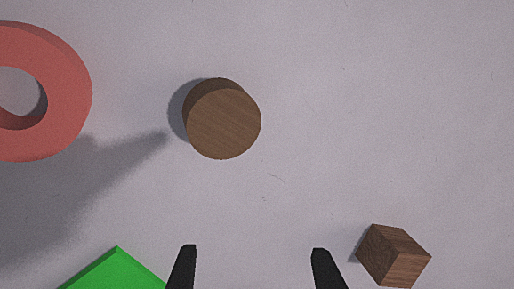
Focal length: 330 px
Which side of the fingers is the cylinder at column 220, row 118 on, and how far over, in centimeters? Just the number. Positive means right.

-1.4

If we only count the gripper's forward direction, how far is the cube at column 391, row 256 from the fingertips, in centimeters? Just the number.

8.9

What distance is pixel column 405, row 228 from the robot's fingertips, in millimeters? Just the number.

238

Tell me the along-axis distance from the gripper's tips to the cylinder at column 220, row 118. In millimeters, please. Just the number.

86

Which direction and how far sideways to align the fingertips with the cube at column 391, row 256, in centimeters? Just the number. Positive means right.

11.6

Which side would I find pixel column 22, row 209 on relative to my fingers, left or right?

left

